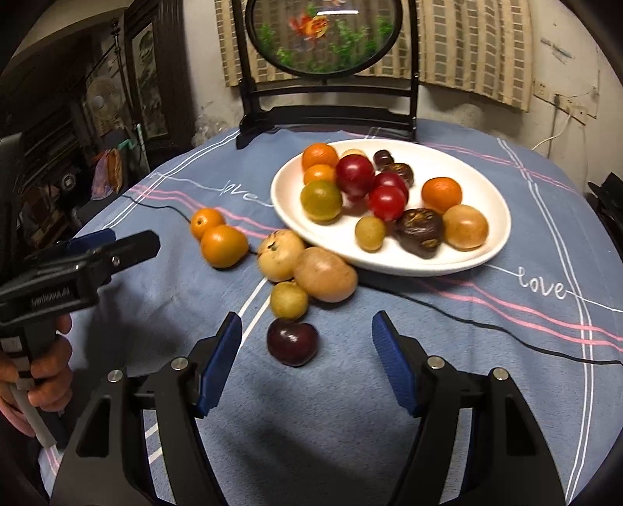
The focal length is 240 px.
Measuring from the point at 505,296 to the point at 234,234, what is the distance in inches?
9.53

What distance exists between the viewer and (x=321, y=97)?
0.981 metres

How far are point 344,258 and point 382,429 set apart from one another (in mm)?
113

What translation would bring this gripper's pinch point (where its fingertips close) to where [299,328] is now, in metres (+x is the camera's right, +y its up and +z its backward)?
(-0.006, -0.007, -0.007)

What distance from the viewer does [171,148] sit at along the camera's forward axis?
50.75 inches

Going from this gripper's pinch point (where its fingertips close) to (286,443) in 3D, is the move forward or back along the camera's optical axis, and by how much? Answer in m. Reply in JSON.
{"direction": "back", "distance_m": 0.024}

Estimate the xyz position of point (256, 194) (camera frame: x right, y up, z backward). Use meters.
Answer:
(-0.065, 0.075, -0.287)

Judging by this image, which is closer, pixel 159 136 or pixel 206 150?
pixel 206 150

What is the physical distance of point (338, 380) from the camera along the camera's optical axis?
0.133 m

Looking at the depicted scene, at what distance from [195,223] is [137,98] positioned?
184.9cm

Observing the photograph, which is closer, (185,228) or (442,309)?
(442,309)

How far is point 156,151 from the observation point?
1369mm

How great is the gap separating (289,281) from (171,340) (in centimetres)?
10.6

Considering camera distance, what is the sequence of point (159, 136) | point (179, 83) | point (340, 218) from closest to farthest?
point (340, 218)
point (179, 83)
point (159, 136)

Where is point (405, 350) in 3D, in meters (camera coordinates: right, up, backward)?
(0.036, -0.036, -0.079)

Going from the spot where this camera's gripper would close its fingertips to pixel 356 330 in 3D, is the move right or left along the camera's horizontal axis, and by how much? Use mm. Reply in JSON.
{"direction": "right", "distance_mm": 32}

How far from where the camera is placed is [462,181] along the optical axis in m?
0.247

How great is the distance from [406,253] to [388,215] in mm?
36

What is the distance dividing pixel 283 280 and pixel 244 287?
3.7cm

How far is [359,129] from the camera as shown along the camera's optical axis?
1.478 feet

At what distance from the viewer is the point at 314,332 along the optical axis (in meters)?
0.137

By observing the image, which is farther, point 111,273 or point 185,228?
point 185,228

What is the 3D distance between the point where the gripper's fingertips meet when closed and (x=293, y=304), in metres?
0.027

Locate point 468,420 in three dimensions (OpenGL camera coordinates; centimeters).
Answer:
(9.7, -10.0, -9.4)

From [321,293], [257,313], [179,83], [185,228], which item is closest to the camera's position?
[321,293]

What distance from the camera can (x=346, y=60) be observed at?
329 millimetres

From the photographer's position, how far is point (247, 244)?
212mm
